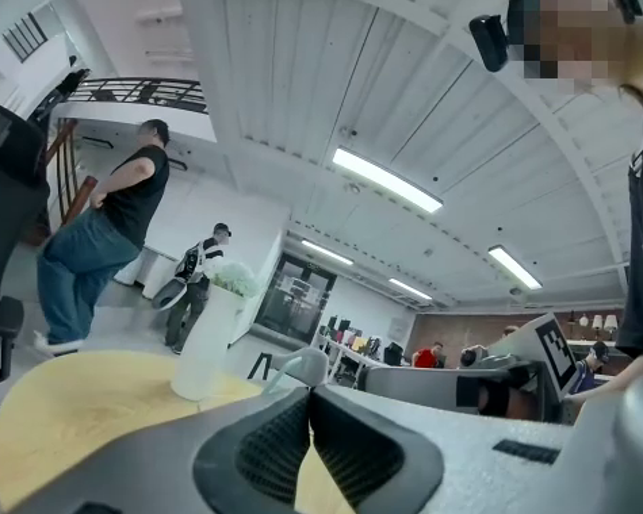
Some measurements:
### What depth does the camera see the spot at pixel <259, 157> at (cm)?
268 centimetres

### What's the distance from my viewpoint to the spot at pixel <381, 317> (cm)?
480 centimetres

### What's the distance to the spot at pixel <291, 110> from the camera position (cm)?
202 centimetres

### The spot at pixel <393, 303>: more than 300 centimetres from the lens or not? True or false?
true

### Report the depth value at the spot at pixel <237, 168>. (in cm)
309 centimetres

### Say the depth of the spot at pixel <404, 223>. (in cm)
312 centimetres

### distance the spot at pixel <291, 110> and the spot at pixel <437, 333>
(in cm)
543 centimetres

